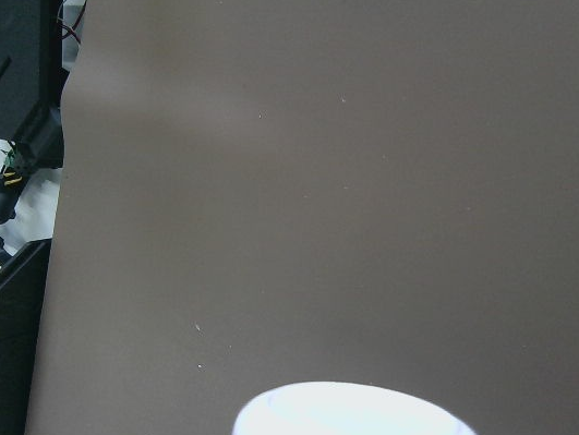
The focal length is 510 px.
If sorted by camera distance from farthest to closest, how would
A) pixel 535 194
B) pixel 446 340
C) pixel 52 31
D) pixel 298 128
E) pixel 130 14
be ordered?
1. pixel 52 31
2. pixel 130 14
3. pixel 298 128
4. pixel 446 340
5. pixel 535 194

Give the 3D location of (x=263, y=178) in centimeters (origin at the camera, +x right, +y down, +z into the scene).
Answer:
(-2.0, -3.1, 39.6)

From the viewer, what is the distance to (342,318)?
0.37m

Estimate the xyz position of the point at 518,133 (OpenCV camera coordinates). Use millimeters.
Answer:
(137, -50, 304)

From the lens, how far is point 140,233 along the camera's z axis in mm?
468

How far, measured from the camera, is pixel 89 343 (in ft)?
1.71

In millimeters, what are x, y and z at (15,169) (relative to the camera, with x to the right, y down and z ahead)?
(-337, -59, 629)

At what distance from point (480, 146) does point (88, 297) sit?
398 millimetres

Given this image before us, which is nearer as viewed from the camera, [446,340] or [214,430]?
[446,340]

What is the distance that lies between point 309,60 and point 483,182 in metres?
0.15

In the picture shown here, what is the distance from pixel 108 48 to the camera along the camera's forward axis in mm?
463

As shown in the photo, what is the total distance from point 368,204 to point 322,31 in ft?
0.41

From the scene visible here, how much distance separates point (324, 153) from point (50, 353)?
0.40m

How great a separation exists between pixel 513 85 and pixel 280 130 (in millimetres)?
162

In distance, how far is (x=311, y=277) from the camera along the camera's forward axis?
384mm

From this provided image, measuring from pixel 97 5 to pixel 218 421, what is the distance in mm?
388

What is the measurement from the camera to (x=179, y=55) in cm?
42.4

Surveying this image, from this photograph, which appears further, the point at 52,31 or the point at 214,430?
the point at 52,31

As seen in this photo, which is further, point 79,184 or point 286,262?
point 79,184

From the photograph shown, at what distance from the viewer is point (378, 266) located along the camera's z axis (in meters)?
0.36

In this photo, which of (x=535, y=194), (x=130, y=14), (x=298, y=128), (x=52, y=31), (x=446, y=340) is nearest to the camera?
(x=535, y=194)

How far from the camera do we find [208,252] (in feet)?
1.41

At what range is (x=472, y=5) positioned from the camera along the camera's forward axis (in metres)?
0.31
